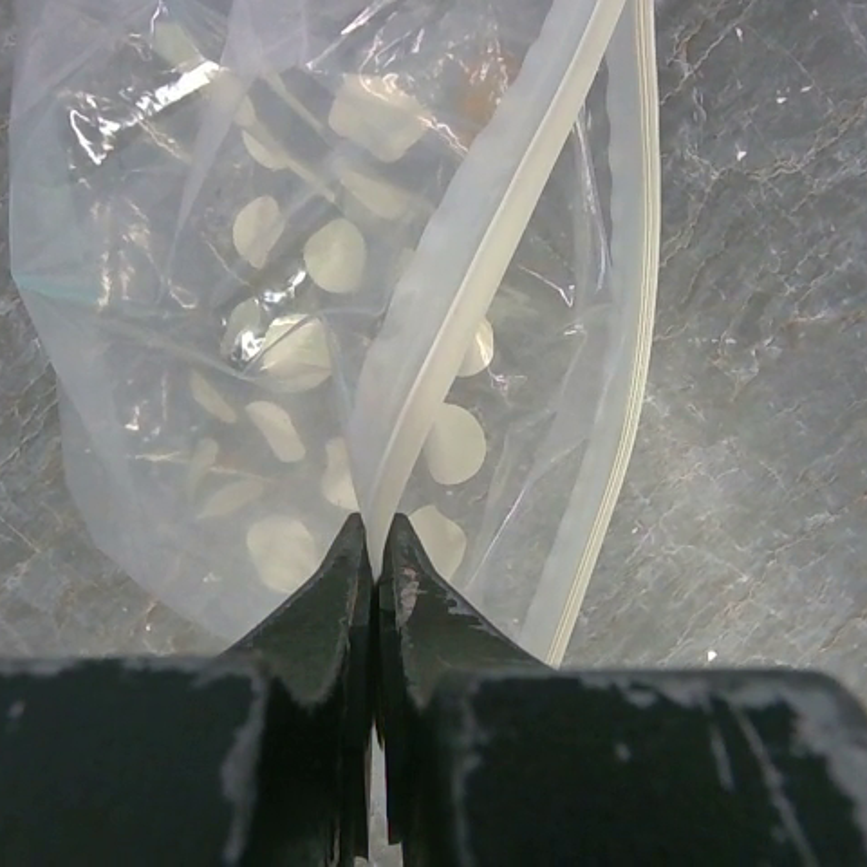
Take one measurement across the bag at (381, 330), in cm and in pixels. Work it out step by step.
Real size ≈ 27.7 cm
Endpoints: (38, 330), (649, 330)
Size in pixels = 649 - 38 = 611 px
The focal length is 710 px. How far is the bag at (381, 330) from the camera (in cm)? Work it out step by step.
Distance from the camera = focal length · real size / size in pixels = 710 · 27.7 / 611 = 32.2 cm
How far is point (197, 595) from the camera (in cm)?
33.6
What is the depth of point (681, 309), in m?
0.308
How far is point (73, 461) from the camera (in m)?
0.333
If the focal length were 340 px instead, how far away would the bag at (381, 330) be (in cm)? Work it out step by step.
Distance from the camera = focal length · real size / size in pixels = 340 · 27.7 / 611 = 15.4 cm
